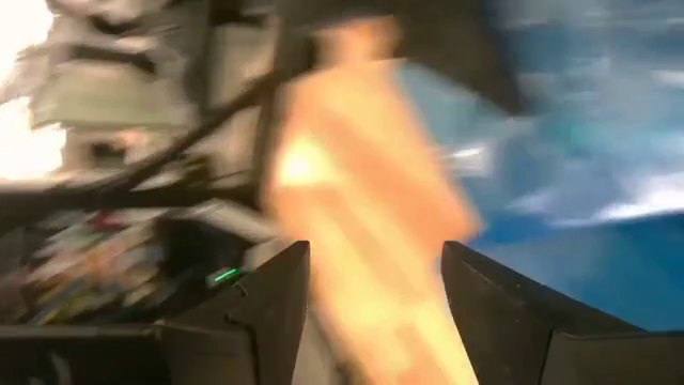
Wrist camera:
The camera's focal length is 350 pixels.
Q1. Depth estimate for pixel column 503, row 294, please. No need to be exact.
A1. 7 centimeters

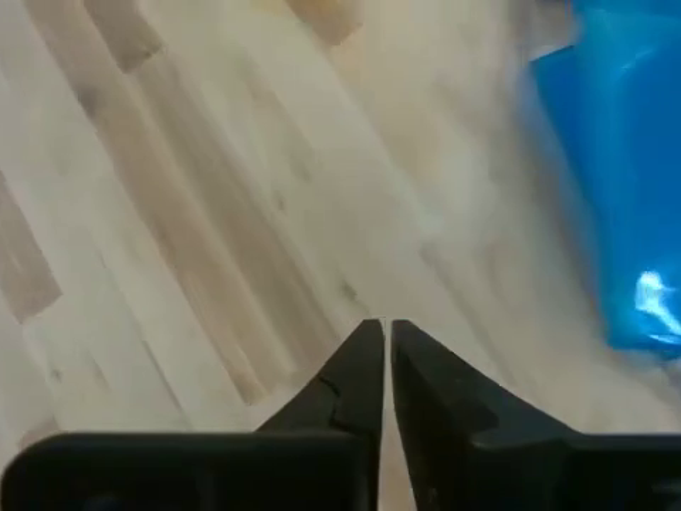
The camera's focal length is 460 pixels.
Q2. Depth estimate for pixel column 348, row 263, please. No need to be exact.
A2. 31 centimeters

